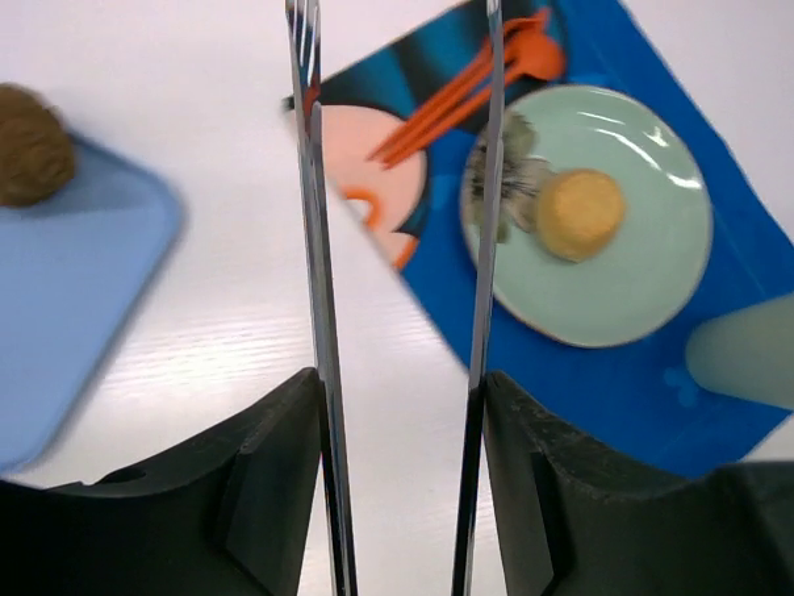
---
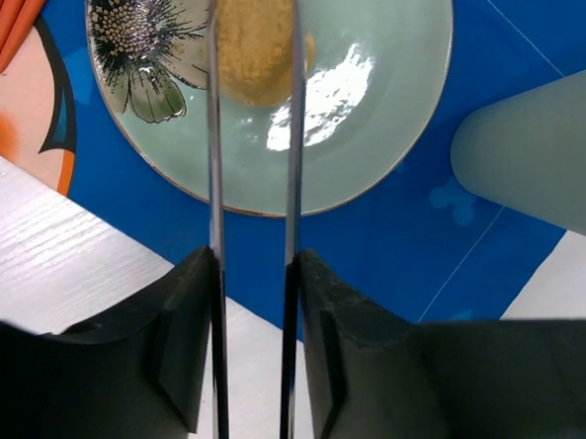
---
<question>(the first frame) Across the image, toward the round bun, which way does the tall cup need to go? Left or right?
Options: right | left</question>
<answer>left</answer>
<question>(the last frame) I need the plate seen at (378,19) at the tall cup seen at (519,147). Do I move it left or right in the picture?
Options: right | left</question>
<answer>right</answer>
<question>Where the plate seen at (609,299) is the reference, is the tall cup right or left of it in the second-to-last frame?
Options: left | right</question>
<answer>right</answer>
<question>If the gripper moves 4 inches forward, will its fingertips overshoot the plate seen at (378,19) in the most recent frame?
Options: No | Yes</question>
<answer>No</answer>
